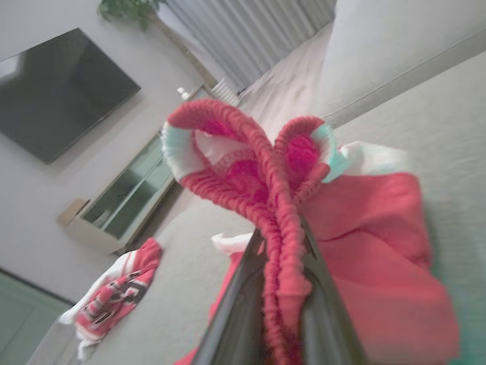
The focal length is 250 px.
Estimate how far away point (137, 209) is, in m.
2.05
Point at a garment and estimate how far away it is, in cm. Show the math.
Location: (115, 293)
Edges: (97, 280), (129, 312)
Size in pixels = √((129 - 97)² + (312 - 280)²) = 45 px
Physical size ≈ 7.7 cm
Distance = focal length × physical size / size in pixels = 250 × 7.7 / 45 = 42.8 cm
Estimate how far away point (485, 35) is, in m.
0.35
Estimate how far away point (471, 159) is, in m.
0.17
